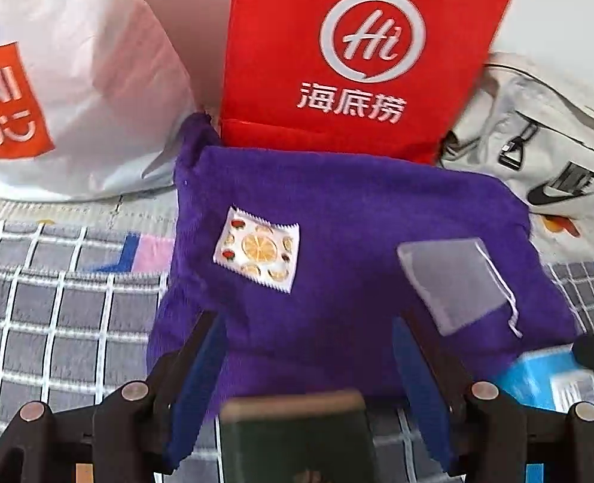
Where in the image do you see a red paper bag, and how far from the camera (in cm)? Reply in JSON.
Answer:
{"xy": [363, 14], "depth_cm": 23.7}

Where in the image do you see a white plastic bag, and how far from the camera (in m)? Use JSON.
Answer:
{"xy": [34, 8], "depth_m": 0.131}

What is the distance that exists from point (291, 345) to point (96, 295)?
150mm

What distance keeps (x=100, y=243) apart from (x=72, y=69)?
0.478 ft

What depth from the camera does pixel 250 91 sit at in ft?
0.967

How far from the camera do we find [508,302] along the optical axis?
31.1cm

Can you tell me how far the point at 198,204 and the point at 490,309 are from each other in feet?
0.886

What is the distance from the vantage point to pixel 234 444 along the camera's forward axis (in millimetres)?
159

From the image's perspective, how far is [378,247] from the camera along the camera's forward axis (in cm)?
32.1

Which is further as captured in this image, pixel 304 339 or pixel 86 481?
pixel 304 339

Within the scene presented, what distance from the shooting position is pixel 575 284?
361 millimetres

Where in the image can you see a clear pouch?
[452, 282]

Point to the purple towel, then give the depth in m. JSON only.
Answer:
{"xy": [345, 254], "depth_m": 0.311}

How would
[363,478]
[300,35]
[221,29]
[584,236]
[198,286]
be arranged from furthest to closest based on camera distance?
[584,236] > [221,29] > [300,35] > [198,286] > [363,478]

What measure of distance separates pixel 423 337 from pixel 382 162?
0.899 feet

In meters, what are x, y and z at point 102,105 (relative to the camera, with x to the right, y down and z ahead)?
(-0.125, -0.085, 0.199)

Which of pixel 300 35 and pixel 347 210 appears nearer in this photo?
pixel 300 35

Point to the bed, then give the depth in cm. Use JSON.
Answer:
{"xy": [16, 318], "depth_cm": 21.4}

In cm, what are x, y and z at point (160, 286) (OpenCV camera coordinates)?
(-10.2, 3.5, 26.1)

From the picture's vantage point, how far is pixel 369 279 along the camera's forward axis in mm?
301

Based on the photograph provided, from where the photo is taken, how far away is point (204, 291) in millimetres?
229

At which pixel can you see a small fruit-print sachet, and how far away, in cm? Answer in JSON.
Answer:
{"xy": [259, 251], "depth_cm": 28.7}

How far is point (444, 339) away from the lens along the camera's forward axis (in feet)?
0.913
